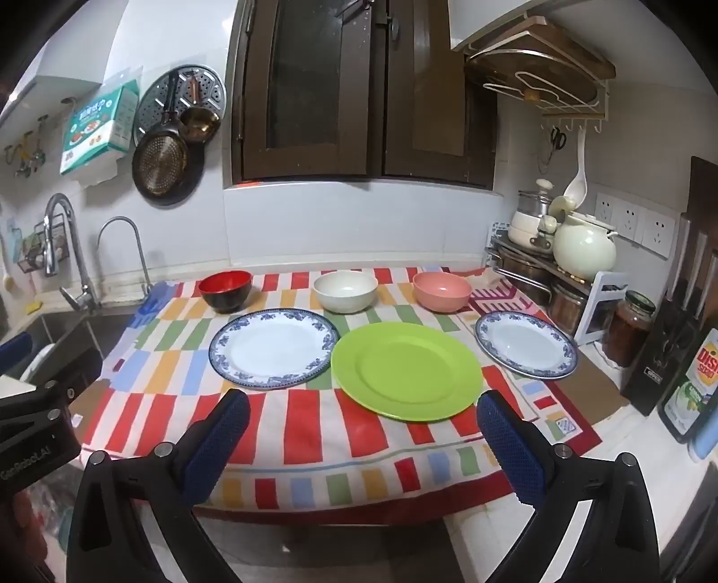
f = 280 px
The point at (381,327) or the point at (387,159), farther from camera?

The point at (387,159)

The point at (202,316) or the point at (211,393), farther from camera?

The point at (202,316)

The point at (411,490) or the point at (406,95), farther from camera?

The point at (406,95)

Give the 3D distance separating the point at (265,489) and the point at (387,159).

72.3 centimeters

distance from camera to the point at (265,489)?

21.6 centimeters

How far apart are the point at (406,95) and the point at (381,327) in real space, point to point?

60.6 centimeters

